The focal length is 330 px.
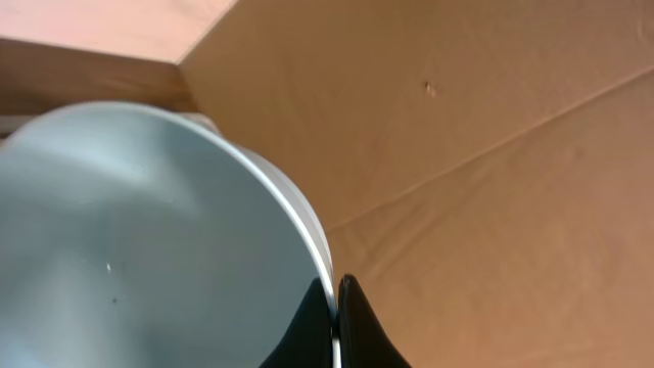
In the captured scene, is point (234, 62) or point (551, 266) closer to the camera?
point (551, 266)

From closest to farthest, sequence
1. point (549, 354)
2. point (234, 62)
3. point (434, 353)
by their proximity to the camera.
point (549, 354) < point (434, 353) < point (234, 62)

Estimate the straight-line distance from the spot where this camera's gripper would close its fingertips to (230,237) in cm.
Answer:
4.9

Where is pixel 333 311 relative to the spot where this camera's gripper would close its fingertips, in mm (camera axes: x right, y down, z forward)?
(2, -5, -18)

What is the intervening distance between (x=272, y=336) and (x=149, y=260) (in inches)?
2.29

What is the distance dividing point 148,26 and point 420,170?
18.35 inches

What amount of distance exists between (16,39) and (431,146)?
557 millimetres

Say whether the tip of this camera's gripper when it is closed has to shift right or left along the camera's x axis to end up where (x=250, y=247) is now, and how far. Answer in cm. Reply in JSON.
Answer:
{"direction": "left", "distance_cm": 2.7}

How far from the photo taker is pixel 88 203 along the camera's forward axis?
0.122 m

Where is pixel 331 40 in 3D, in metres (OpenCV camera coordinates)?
(0.011, -0.211, 0.491)

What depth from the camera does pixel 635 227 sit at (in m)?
0.378

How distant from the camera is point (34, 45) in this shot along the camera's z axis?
1.418 ft

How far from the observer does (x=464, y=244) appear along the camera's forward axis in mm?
462

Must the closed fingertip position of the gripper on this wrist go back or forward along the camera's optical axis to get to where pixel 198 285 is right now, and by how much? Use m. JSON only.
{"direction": "forward", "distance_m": 0.038}

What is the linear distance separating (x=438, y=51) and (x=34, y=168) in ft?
1.443

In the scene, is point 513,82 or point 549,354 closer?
point 513,82

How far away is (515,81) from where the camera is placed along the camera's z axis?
401 millimetres

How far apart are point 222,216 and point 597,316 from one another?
498mm

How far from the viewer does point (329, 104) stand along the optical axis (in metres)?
0.511

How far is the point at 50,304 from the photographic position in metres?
0.120

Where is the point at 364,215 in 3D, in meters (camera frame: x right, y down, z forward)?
(0.063, 0.051, 0.520)

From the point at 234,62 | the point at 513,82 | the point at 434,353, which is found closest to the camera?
the point at 513,82

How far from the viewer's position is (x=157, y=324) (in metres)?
0.136

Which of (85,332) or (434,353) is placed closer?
(85,332)

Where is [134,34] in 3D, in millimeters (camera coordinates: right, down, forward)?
(-294, -229, 509)

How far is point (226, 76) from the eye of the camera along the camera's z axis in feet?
1.922

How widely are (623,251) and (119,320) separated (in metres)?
0.505
